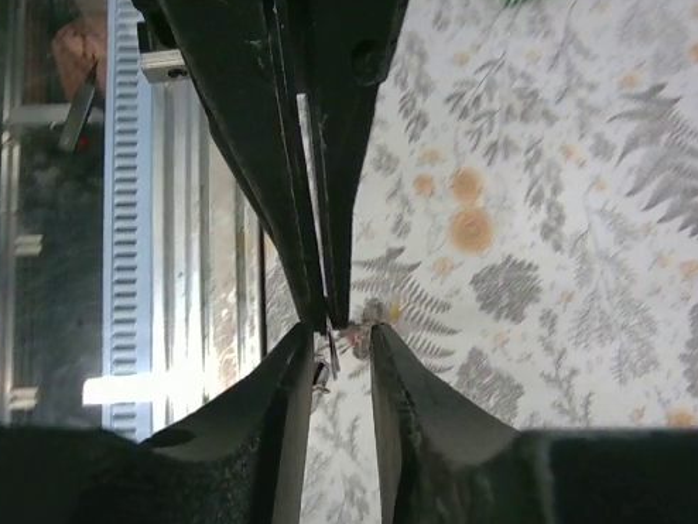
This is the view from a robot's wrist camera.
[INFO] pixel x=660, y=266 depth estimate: 497 mm
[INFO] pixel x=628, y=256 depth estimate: 496 mm
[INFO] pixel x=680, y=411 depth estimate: 480 mm
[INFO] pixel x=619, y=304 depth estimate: 489 mm
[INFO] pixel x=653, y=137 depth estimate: 513 mm
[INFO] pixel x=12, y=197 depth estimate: 464 mm
